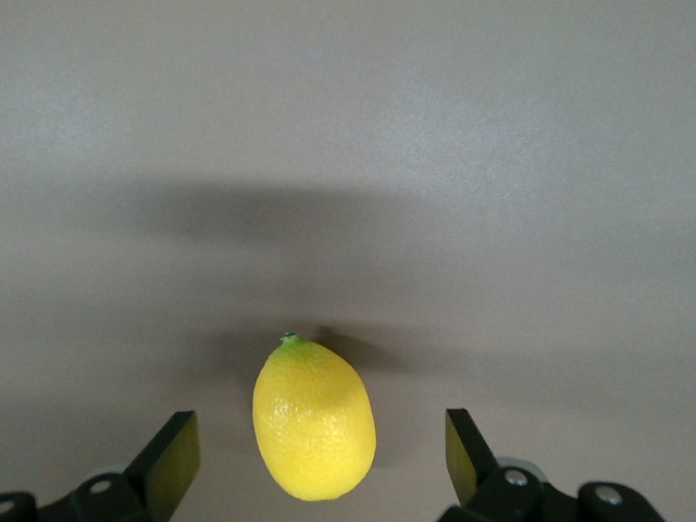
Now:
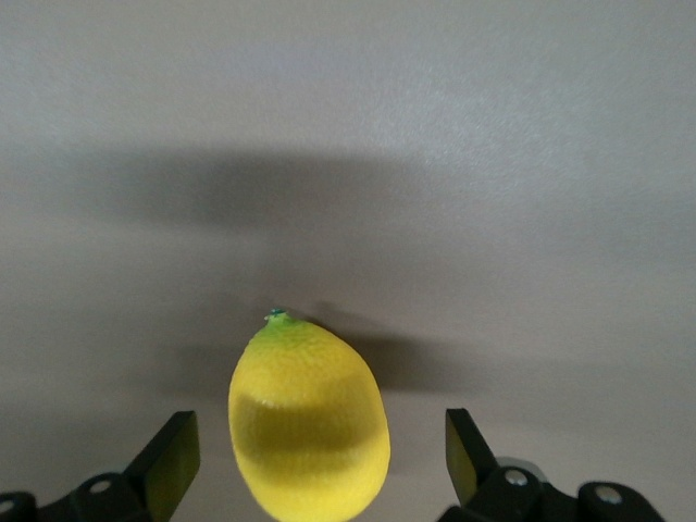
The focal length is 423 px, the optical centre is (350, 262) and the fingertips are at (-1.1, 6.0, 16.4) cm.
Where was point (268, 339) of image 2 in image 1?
[283, 355]
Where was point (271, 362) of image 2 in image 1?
[286, 371]
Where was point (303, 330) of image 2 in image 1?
[310, 348]
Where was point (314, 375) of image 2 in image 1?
[319, 381]
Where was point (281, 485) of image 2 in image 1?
[292, 463]
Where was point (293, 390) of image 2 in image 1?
[303, 392]
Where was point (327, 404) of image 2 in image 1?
[328, 403]
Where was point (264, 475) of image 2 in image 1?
[279, 457]
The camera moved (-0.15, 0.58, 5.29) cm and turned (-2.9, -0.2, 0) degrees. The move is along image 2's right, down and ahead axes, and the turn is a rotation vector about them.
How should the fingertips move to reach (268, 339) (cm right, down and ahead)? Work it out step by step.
Match in image 1: (283, 355)
Lens distortion: small
With the camera's turn undone = (283, 355) rotated by (2.9, 0.2, 0) degrees = (285, 333)
Disparity in x = 285 - 268 = 17 px
Pixels from centre = 285 - 350 = -65 px
Depth = (focal length * move right - pixels from centre * move ahead) / disparity = (423 * (-0.15) - (-65) * 5.29) / 17 = (-63.45 - (-343.85)) / 17 = 280.4 / 17 = 16.5 cm
Right of the camera = (x - centre x) * depth / focal length = (268 - 350) * 16.5 / 423 = -3.2 cm
Down from the camera = (y - centre y) * depth / focal length = (339 - 262) * 16.5 / 423 = 3.0 cm
Offset = (right, down, depth) - fingertips = (-3.2, 3.0, 16.5) - (-1.1, 6.0, 16.4) = (-2.1, -3.0, 0.1) cm
Between the fingers? no
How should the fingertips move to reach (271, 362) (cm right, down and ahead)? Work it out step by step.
Match in image 1: (286, 371)
Lens distortion: small
With the camera's turn undone = (286, 371) rotated by (2.9, 0.2, 0) degrees = (288, 348)
Disparity in x = 288 - 271 = 17 px
Pixels from centre = 288 - 350 = -62 px
Depth = (focal length * move right - pixels from centre * move ahead) / disparity = (423 * (-0.15) - (-62) * 5.29) / 17 = (-63.45 - (-327.98)) / 17 = 264.53 / 17 = 15.6 cm
Right of the camera = (x - centre x) * depth / focal length = (271 - 350) * 15.6 / 423 = -2.9 cm
Down from the camera = (y - centre y) * depth / focal length = (362 - 262) * 15.6 / 423 = 3.7 cm
Offset = (right, down, depth) - fingertips = (-2.9, 3.7, 15.6) - (-1.1, 6.0, 16.4) = (-1.8, -2.3, -0.8) cm
Between the fingers? no
